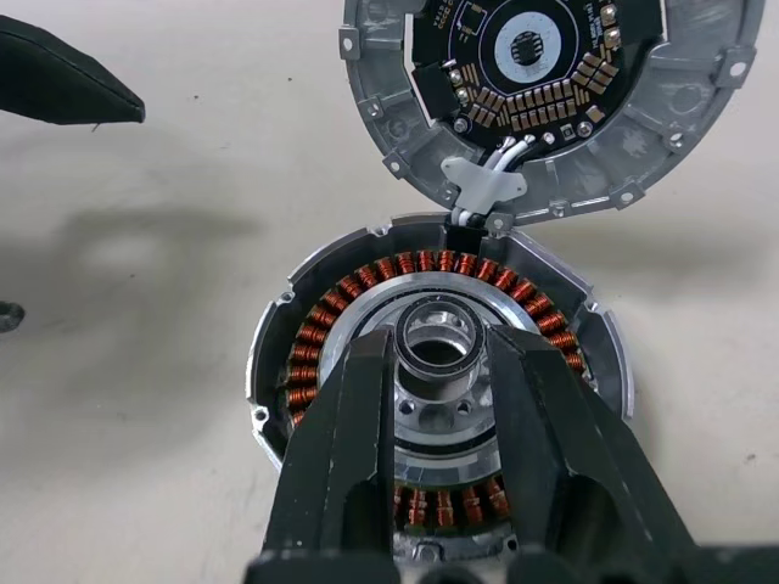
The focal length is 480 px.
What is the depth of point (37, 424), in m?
0.143
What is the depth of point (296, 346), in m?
0.127
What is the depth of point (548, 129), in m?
0.121
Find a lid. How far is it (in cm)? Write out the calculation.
Pixel: (537, 110)
Edges: (362, 115), (718, 115)
Apparent size = 718 - 362 = 356 px
Real size ~ 8.4 cm
Depth = focal length * real size / apparent size = 480 * 8.4 / 356 = 11.3 cm
